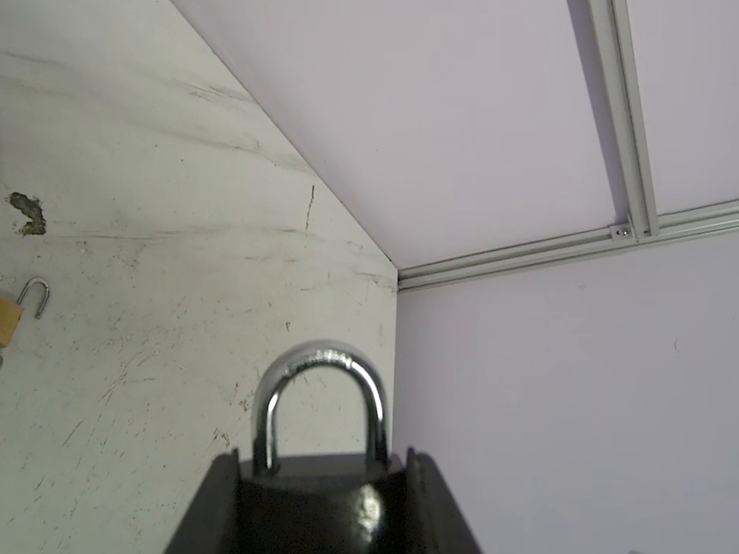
### If I'm looking through this camera, how far away is the black padlock seen at [320, 539]?
Roughly 8.5 centimetres

### So is the point at [318, 518] further from the camera than 10 centimetres, would you say? Return a boolean.
False

### which of the point at [281, 546] and the point at [614, 99] does the camera see from farther away
The point at [614, 99]

### Can you tell how far the point at [558, 172] is from the camera?
Roughly 69.4 centimetres

